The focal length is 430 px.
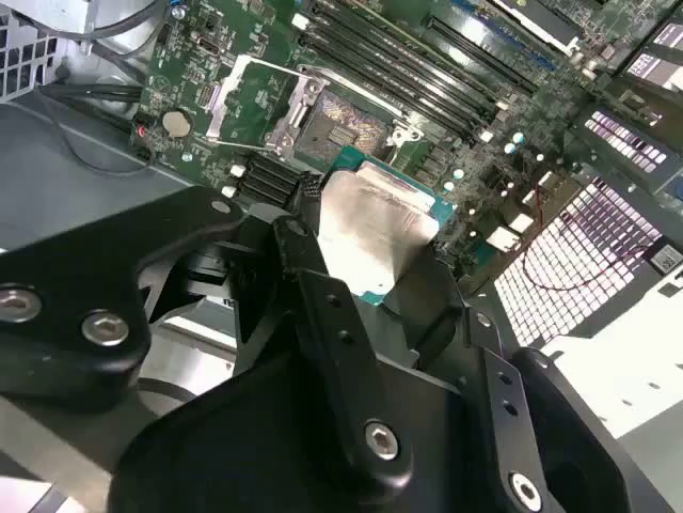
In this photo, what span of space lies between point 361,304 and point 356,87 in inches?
6.48

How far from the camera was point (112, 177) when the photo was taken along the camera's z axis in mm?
300

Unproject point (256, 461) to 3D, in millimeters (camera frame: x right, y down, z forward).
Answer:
(-11, 28, 58)

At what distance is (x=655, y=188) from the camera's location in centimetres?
22.3

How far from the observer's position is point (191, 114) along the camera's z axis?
12.31 inches

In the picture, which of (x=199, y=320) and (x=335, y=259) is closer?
(x=335, y=259)

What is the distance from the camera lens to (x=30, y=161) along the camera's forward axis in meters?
0.27

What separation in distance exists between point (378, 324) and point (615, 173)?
19.4 cm

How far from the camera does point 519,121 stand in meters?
0.31

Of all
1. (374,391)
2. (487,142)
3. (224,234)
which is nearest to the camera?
(374,391)

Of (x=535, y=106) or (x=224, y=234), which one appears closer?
(x=224, y=234)

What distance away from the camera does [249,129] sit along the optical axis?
0.32 meters

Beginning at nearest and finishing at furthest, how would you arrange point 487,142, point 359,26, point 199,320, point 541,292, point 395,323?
point 199,320
point 359,26
point 541,292
point 487,142
point 395,323

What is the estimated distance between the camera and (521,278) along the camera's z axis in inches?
12.64

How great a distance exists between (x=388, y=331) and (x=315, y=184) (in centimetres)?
21.6

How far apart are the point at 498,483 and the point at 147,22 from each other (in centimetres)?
33.8

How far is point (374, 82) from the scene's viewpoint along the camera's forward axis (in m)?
0.29

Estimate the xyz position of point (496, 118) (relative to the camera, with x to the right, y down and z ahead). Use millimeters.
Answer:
(110, -95, 294)

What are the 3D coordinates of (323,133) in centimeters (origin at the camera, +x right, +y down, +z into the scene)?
(-1.2, -9.0, 31.5)

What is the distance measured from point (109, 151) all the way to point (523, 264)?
32.7cm

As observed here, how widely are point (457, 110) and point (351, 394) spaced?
281 millimetres

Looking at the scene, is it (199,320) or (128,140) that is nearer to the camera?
(199,320)

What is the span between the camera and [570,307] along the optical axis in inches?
10.58
